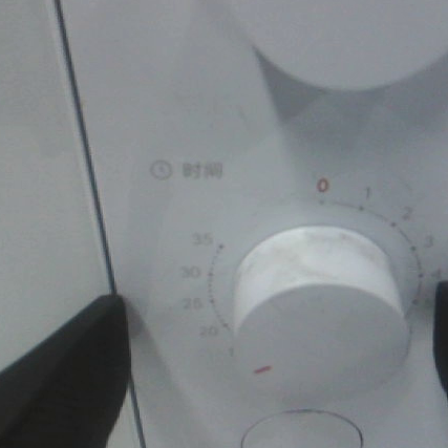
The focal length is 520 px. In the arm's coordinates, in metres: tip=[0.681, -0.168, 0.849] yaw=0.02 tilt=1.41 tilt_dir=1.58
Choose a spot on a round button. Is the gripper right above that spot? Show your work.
Round button: at (302, 433)
Spot straight below the gripper: (275, 322)
Gap right in the picture ≈ 0.010 m
Gap up in the picture ≈ 0.006 m (as if seen from straight overhead; perspective puts the point's pixel below the landing spot)
Picture right, in the arm's axes = (cos(yaw), sin(yaw)) = (cos(0.02), sin(0.02)) = (1.000, 0.020)
Picture up, in the arm's axes = (-sin(yaw), cos(yaw)) = (-0.020, 1.000)
Move = gap right * picture right + gap up * picture up = 0.010 * (1.000, 0.020) + 0.006 * (-0.020, 1.000) = (0.010, 0.006) m
Target = tip + move = (0.681, -0.168) + (0.010, 0.006) = (0.691, -0.162) m
Length of the move = sqrt(0.010^2 + 0.006^2) = 0.012 m
Lined up (within 0.02 m)? 0.012 < 0.02, so yes
